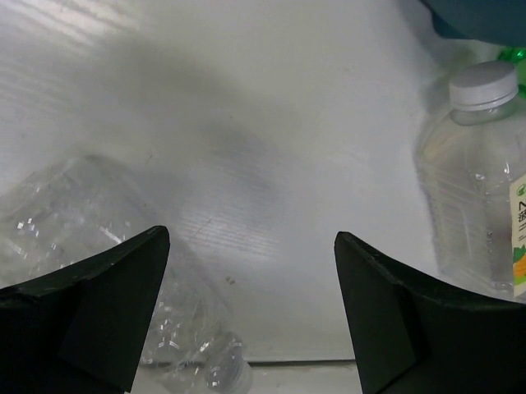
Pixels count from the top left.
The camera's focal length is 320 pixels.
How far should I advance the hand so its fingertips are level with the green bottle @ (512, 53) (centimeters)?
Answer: Roughly 19.4cm ahead of the tips.
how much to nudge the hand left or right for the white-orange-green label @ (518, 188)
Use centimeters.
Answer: 18.8cm to the right, roughly.
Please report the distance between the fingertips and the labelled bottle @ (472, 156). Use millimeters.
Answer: About 186mm from the labelled bottle @ (472, 156).
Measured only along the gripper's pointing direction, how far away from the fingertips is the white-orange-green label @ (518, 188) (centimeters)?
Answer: 7.1cm more.
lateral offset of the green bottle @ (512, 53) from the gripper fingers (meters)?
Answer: 0.220m to the right to line up with the green bottle @ (512, 53).
